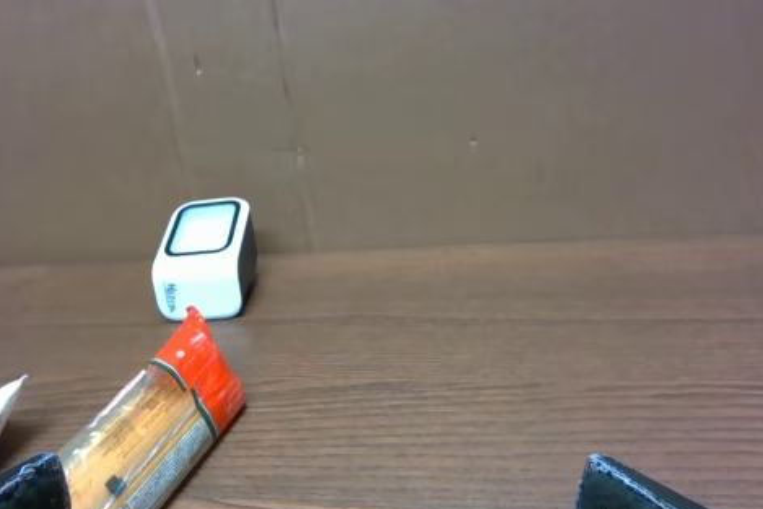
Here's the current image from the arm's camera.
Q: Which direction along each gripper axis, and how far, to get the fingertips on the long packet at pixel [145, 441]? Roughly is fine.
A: Left by 0.10 meters; down by 0.14 meters; forward by 0.17 meters.
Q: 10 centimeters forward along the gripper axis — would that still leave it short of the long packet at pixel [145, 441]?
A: Yes.
